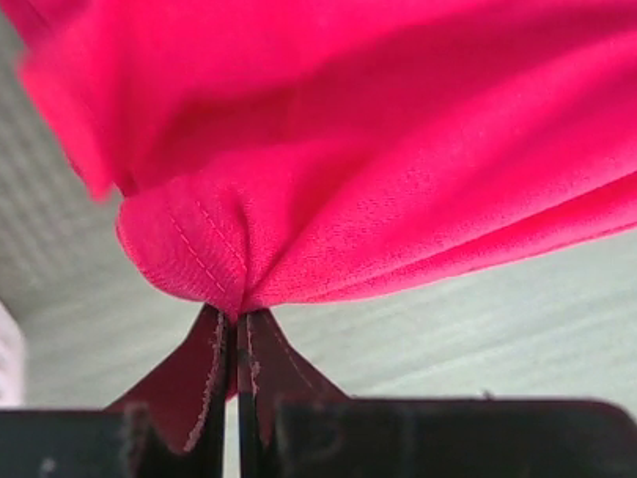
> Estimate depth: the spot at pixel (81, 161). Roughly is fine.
Approx. 19 centimeters.
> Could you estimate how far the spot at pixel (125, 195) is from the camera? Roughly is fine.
Approx. 20 centimeters.
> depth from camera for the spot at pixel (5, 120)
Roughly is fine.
Approx. 19 centimeters.
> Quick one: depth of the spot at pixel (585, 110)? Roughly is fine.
Approx. 19 centimeters.
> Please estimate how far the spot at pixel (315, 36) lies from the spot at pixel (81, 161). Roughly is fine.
Approx. 8 centimeters.
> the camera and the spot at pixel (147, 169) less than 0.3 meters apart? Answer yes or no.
Yes.
